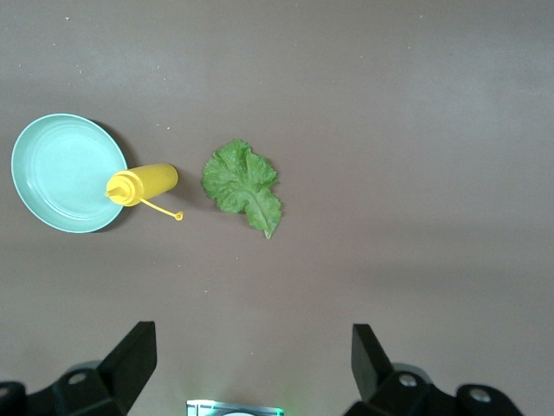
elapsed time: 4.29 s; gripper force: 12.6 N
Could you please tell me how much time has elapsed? 4.29 s
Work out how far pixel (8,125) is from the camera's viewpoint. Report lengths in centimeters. 56.4 cm
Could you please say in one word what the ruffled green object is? Leaf
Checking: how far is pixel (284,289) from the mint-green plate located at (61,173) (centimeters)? 43.8 cm
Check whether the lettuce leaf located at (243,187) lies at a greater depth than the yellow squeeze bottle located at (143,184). Yep
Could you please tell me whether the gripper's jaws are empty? Yes, nothing is held between the gripper's jaws.
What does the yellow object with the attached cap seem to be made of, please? Plastic
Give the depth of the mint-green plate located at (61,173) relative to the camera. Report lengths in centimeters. 57.3 cm
